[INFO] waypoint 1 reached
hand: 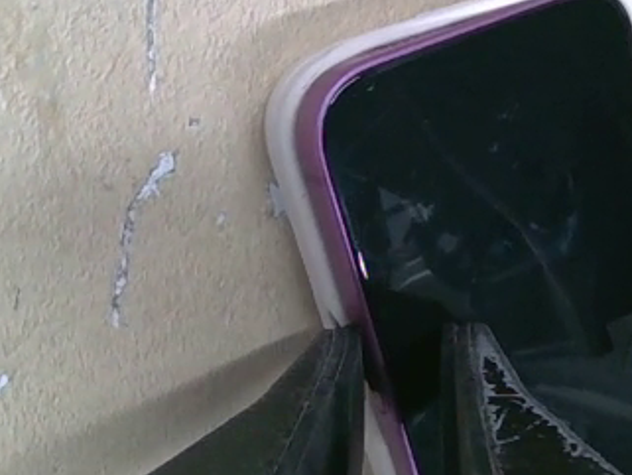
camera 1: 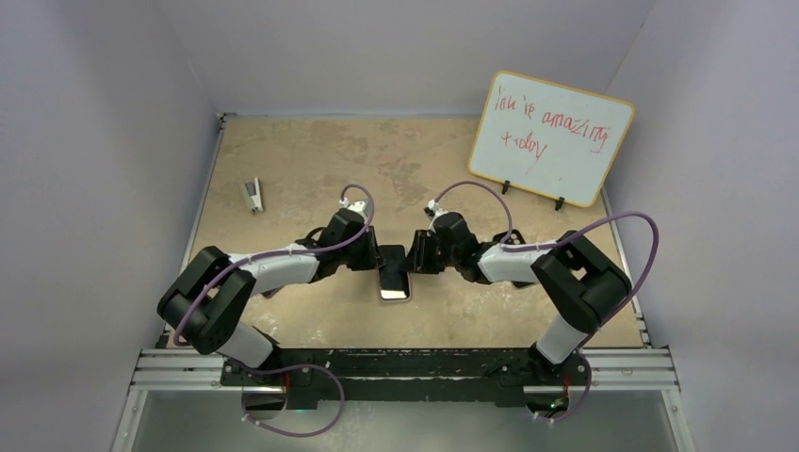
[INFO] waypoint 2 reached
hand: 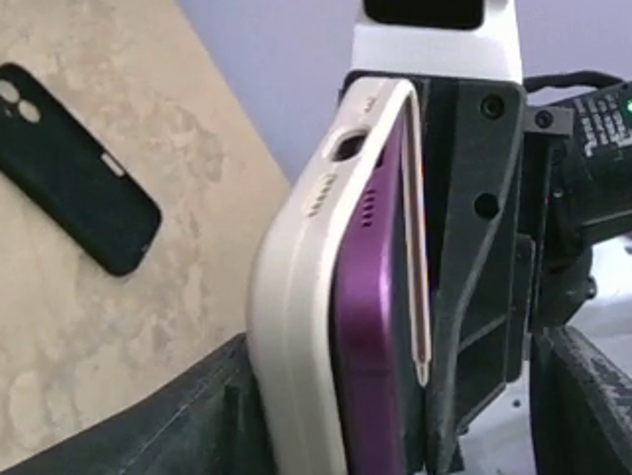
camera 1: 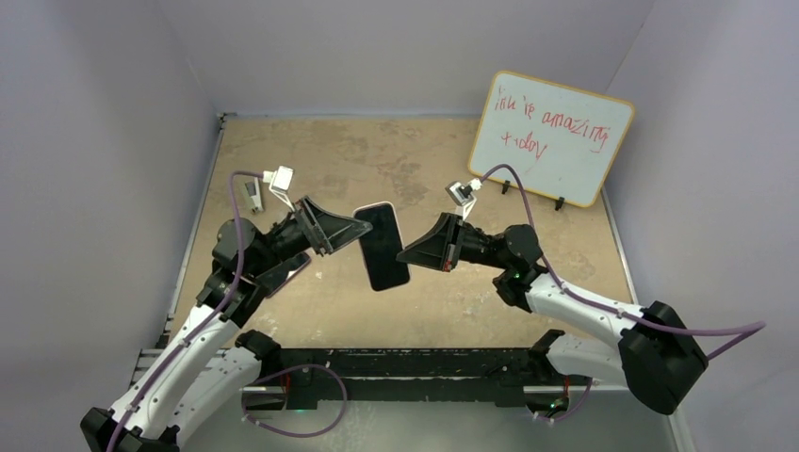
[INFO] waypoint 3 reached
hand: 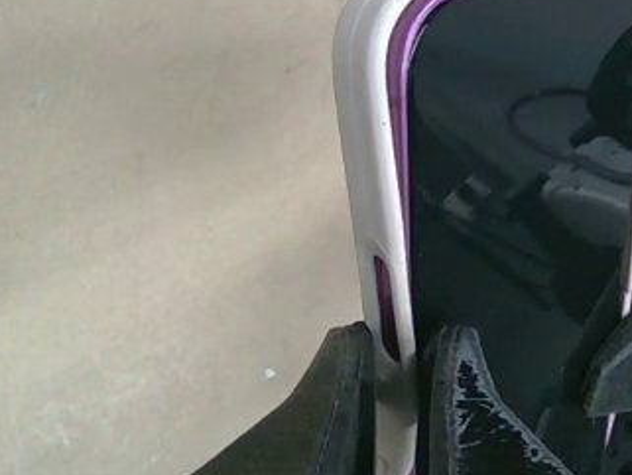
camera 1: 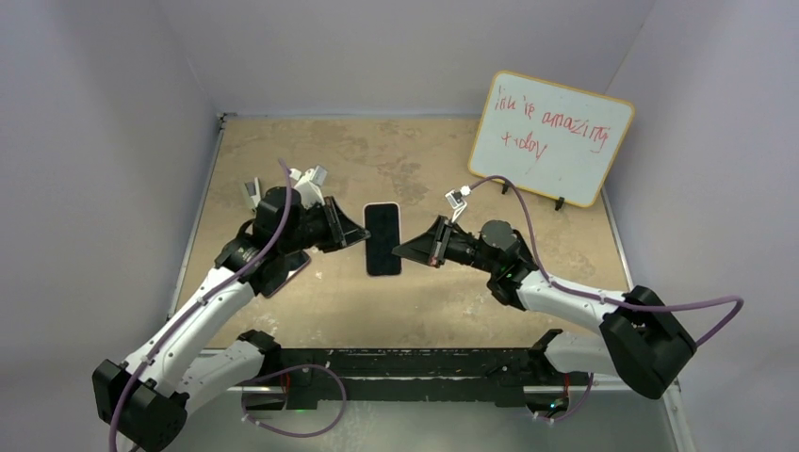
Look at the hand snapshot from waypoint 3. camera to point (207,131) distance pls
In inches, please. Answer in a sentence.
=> Along the camera's viewing axis, point (207,131) is 14.7 in out.
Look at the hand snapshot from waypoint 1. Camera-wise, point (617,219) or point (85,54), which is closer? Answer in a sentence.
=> Between point (617,219) and point (85,54), the one that comes first in depth is point (85,54).
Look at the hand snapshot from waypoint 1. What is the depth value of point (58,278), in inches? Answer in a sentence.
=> Point (58,278) sits 5.6 in from the camera.
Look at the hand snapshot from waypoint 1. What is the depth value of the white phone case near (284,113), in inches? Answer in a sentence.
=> The estimated depth of the white phone case near (284,113) from the camera is 5.7 in.
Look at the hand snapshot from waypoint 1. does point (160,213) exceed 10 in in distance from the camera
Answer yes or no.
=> No.
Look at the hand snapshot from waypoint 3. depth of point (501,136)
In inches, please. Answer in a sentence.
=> The camera is separated from point (501,136) by 5.5 in.
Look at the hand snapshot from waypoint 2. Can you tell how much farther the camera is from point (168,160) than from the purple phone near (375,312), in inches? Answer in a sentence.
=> Point (168,160) is farther from the camera than the purple phone near (375,312) by 22.9 in.
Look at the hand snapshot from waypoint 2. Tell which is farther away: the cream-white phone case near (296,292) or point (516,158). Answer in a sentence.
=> Between point (516,158) and the cream-white phone case near (296,292), the one that lies farther from the camera is point (516,158).
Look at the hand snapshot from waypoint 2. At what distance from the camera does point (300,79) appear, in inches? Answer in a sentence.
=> The distance between the lens and point (300,79) is 32.9 in.
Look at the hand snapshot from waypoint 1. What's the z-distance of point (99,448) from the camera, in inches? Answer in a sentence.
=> Seen from the camera, point (99,448) lies at a depth of 6.0 in.
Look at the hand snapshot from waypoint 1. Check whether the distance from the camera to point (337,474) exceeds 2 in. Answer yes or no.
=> Yes.
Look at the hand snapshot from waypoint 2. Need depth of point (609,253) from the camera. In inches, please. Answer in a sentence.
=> Point (609,253) is at a depth of 17.0 in.
